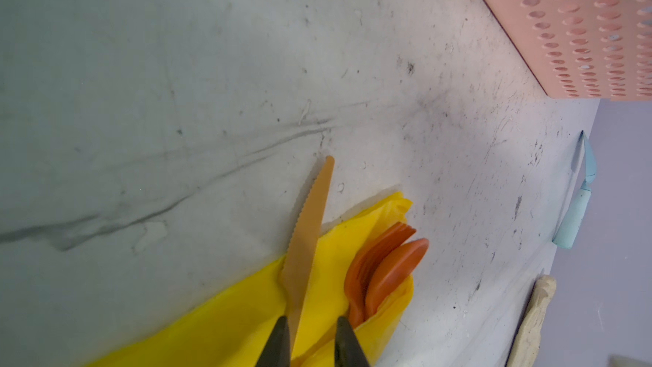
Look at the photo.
Does a leftward translation of the gripper move it away from the orange spoon at pixel (399, 264)? Reply YES or NO.

YES

Is the perpendicular distance from the tan knife at pixel (305, 234) to the gripper's pointing axis greater than 0.047 meters? Reply YES or NO.

NO

Would the gripper's fingertips be past the orange spoon at pixel (399, 264) after a 0.07 meters push forward? Reply YES or NO.

YES

After the gripper moves 0.015 meters in its pointing direction, are the fingertips short of the point level with the tan knife at pixel (305, 234)? Reply YES or NO.

YES

